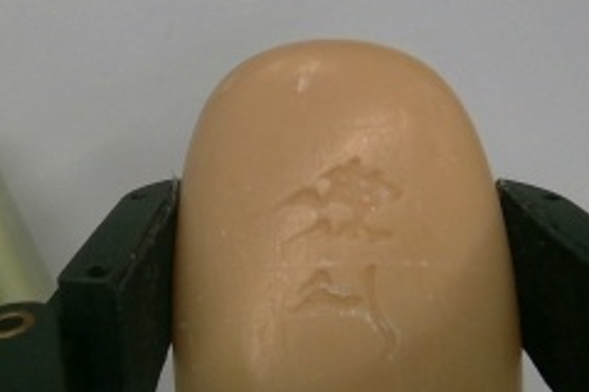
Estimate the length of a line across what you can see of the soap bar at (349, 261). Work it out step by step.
True size ≈ 5.4 cm
Endpoints: (176, 261), (508, 261)
Apparent size = 508 - 176 = 332 px
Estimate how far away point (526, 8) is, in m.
0.246
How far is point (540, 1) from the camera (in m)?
0.248
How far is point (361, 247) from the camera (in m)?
0.079
